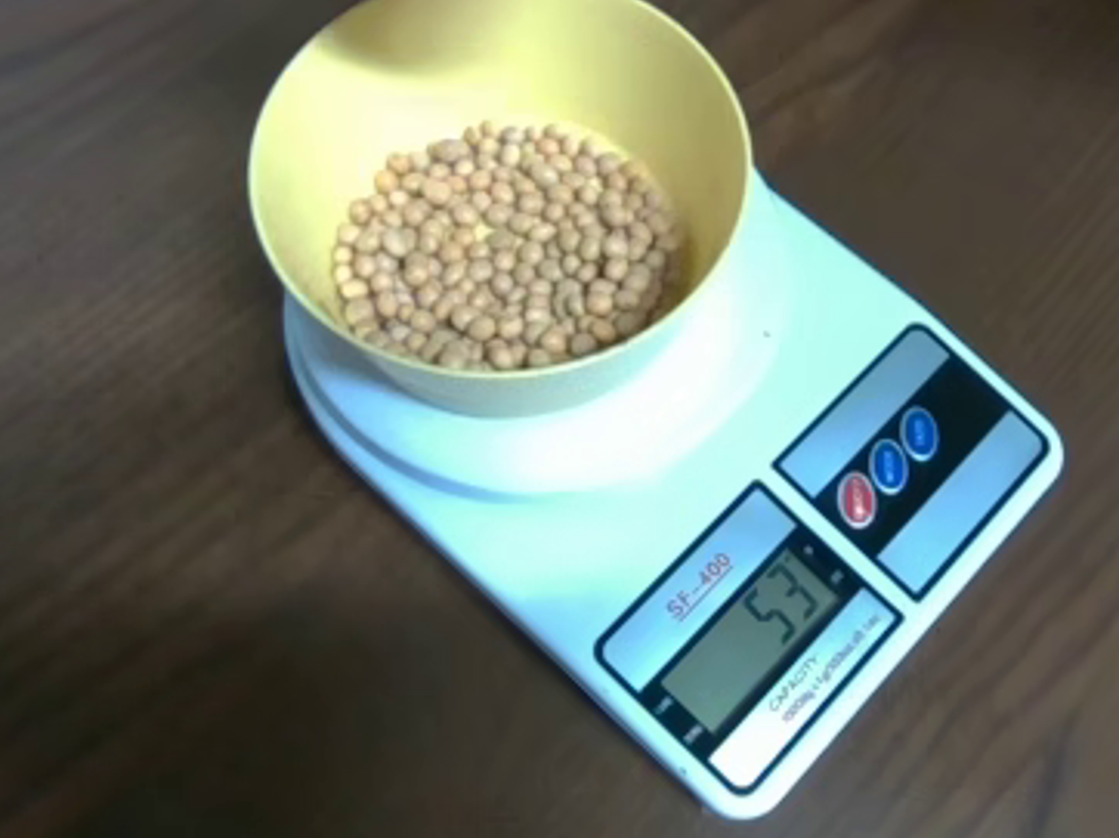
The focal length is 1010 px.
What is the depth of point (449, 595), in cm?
28.3
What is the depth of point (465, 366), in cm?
25.6
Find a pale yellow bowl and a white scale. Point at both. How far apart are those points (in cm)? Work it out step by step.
Pale yellow bowl: at (428, 63), depth ≈ 27.1 cm
White scale: at (724, 527), depth ≈ 27.4 cm
Offset in the image plane ≈ 14.9 cm
Depth offset = 27.4 - 27.1 = 0.3 cm
Total distance = sqrt(offset in the image plane^2 + depth offset^2) = sqrt(14.9^2 + 0.3^2) = 14.9 cm
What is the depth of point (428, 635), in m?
0.279
